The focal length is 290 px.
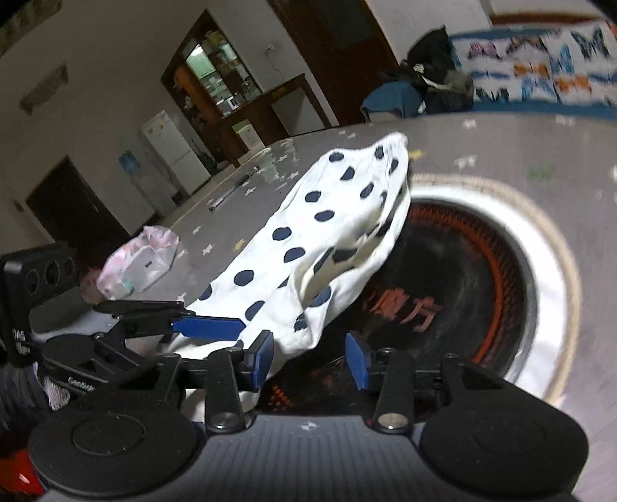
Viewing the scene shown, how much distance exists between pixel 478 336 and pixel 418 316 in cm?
4.4

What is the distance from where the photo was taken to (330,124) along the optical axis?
2.586 m

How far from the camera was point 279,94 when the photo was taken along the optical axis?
217.9 centimetres

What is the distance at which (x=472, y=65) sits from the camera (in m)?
1.082

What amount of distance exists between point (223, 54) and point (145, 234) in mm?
3491

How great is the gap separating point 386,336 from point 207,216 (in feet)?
1.545

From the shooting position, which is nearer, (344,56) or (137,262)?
(137,262)

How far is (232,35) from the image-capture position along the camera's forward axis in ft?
7.342

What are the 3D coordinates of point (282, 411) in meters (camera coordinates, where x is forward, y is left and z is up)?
(0.167, 0.016, -0.091)

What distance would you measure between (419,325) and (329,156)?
0.255 m

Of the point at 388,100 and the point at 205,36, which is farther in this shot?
the point at 205,36

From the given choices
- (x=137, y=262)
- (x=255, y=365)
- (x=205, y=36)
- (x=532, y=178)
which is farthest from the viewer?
(x=205, y=36)

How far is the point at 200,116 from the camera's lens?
4.017 metres

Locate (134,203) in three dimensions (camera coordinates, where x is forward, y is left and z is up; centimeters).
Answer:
(400.4, 282.3, 107.0)

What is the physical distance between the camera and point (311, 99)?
243.0 cm

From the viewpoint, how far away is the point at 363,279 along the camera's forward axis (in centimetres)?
20.3

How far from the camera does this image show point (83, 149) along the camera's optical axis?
125.99 inches

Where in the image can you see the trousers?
(320, 232)
